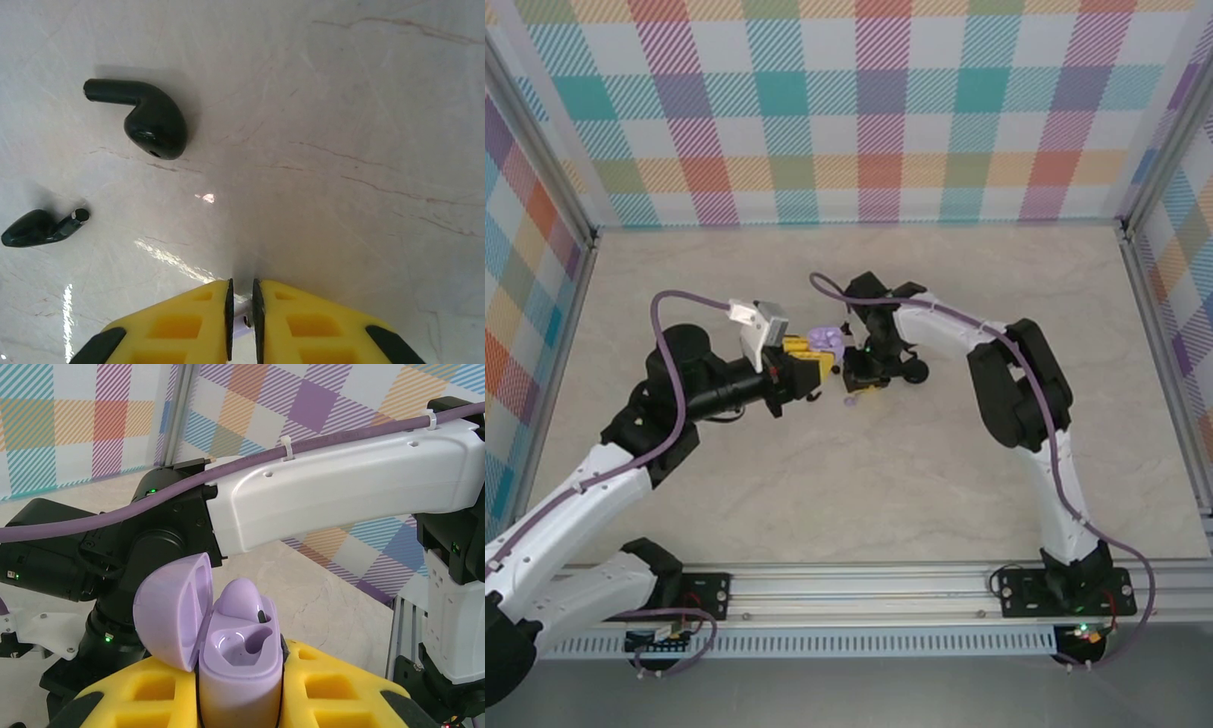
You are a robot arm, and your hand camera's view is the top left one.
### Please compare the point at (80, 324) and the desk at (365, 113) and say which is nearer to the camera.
desk at (365, 113)

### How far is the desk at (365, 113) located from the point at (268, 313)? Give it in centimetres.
4.9

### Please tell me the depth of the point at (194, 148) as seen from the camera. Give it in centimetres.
8.1

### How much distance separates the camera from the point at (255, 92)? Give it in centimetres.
6.9

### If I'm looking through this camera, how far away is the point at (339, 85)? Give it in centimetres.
6.2

